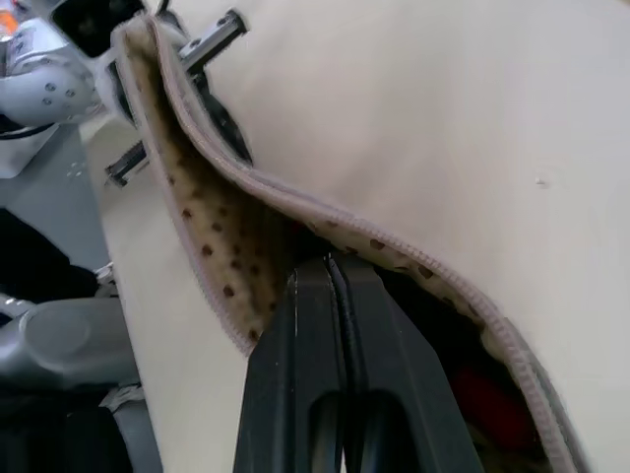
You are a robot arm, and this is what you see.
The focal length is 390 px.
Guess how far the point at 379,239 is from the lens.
I'd say 3.4 inches.
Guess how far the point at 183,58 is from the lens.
I'd say 8.4 inches.
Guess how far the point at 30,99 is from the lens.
I'd say 10.5 inches.
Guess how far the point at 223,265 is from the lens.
I'd say 4.3 inches.
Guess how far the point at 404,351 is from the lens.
I'd say 2.4 inches.
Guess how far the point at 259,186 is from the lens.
I'd say 4.0 inches.
